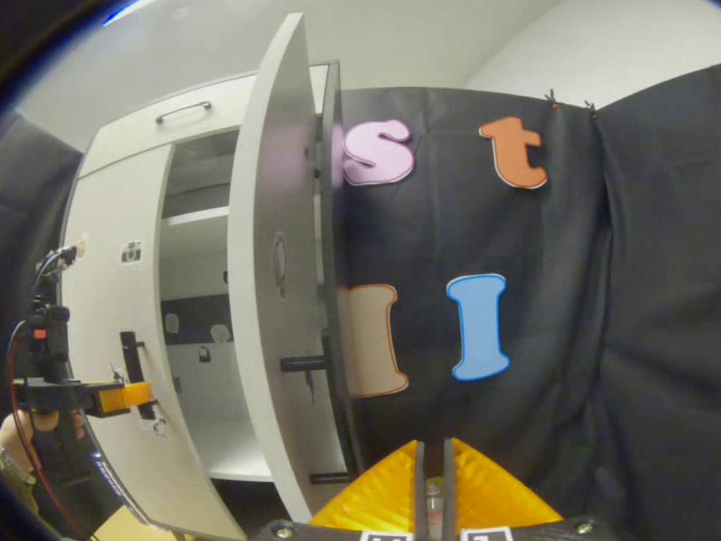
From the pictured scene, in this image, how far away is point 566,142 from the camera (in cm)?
60.4

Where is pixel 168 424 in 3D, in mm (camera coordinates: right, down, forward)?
(-259, 201, 314)

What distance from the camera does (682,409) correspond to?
1.006ft

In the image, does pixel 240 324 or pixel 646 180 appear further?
pixel 646 180

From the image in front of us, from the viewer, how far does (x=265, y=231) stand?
153 mm

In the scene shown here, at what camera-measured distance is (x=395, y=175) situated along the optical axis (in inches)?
26.29

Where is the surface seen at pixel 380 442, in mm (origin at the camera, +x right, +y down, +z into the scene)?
(25, 391, 570)

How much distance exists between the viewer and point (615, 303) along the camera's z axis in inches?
20.71

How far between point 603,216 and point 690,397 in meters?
0.49

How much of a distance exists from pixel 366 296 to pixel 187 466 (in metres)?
0.45

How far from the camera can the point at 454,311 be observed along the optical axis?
1.986ft

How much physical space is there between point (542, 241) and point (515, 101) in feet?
1.49

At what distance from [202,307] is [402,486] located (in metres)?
0.71

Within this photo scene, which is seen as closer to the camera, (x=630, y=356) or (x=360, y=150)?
(x=630, y=356)

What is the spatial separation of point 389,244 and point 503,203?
0.26 meters

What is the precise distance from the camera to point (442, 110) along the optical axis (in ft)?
2.29

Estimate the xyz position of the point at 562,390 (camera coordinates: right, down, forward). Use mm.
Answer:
(426, 288, 549)

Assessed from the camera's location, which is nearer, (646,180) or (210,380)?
(646,180)

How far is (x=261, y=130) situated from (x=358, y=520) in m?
0.18

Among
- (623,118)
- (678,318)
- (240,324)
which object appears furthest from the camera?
(623,118)

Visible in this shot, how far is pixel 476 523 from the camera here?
6.0 cm

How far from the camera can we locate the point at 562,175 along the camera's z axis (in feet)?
1.97

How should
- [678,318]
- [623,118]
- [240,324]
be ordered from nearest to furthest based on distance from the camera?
[240,324] < [678,318] < [623,118]
